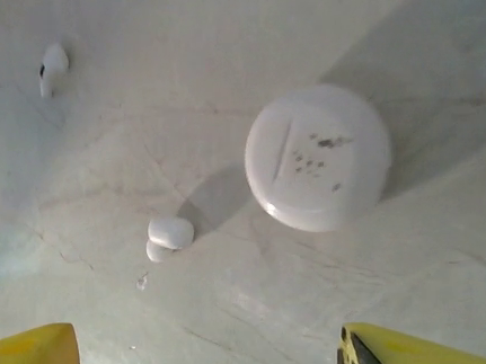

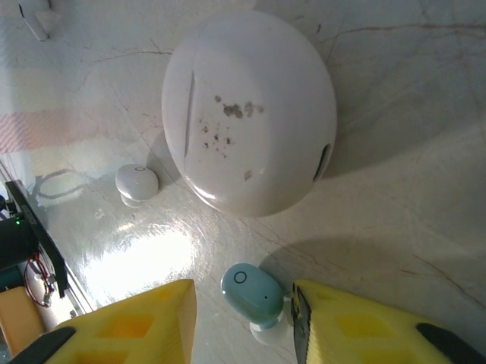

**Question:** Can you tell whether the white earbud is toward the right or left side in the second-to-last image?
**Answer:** Left.

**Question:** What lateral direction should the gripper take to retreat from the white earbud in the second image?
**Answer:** Right.

